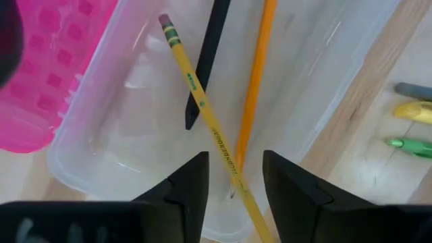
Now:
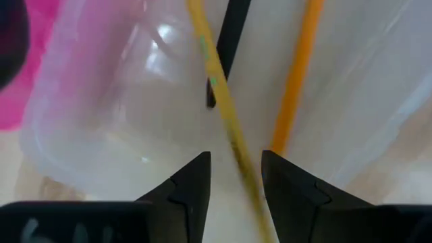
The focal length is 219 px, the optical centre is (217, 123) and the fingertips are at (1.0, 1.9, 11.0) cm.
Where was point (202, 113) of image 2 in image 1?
[180, 133]
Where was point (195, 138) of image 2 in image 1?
[175, 152]
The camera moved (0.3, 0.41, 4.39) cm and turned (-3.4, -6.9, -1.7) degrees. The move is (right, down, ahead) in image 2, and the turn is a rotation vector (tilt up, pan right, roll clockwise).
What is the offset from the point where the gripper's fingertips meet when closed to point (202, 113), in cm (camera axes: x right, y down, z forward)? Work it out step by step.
Same point in image 1: (180, 133)
Lens distortion: small
Without the rotation = (180, 133) rotated by (3.4, 6.9, 1.7) degrees = (207, 119)
Parallax in y = 119 - 113 = 6 px, too small to triangulate
Estimated depth ~ 11.6 cm
Right of the camera = (x - centre x) * depth / focal length = (202 - 217) * 11.6 / 219 = -0.8 cm
Down from the camera = (y - centre y) * depth / focal length = (113 - 123) * 11.6 / 219 = -0.5 cm
From the fingertips = (right, down, depth) - fingertips = (-0.8, -0.5, 11.6) - (1.0, 1.9, 11.0) = (-1.8, -2.4, 0.6) cm
Between the fingers? no
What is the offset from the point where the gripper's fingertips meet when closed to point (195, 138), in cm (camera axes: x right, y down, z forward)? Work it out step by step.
Same point in image 1: (175, 152)
Lens distortion: small
Without the rotation = (175, 152) rotated by (3.4, 6.9, 1.7) degrees = (201, 138)
Parallax in x = 201 - 195 = 6 px, too small to triangulate
Estimated depth ~ 12.1 cm
Right of the camera = (x - centre x) * depth / focal length = (195 - 217) * 12.1 / 219 = -1.2 cm
Down from the camera = (y - centre y) * depth / focal length = (138 - 123) * 12.1 / 219 = 0.8 cm
From the fingertips = (right, down, depth) - fingertips = (-1.2, 0.8, 12.1) - (1.0, 1.9, 11.0) = (-2.2, -1.1, 1.1) cm
Between the fingers? maybe
